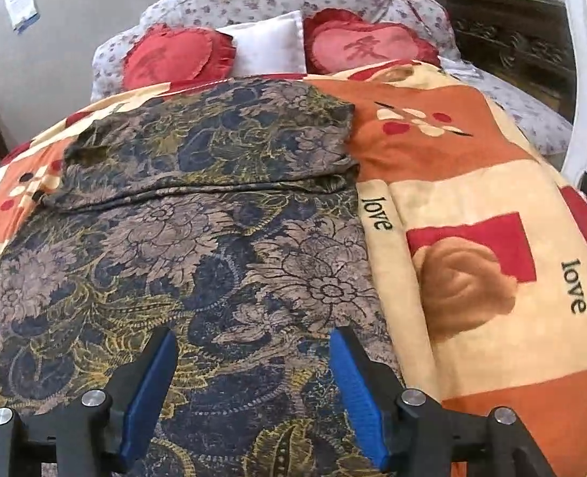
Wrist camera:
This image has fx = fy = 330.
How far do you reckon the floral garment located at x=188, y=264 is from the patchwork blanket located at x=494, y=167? 353 mm
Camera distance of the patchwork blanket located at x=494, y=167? 336 mm
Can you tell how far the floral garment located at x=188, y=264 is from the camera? 255 mm
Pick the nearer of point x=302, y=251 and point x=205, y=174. Point x=302, y=251
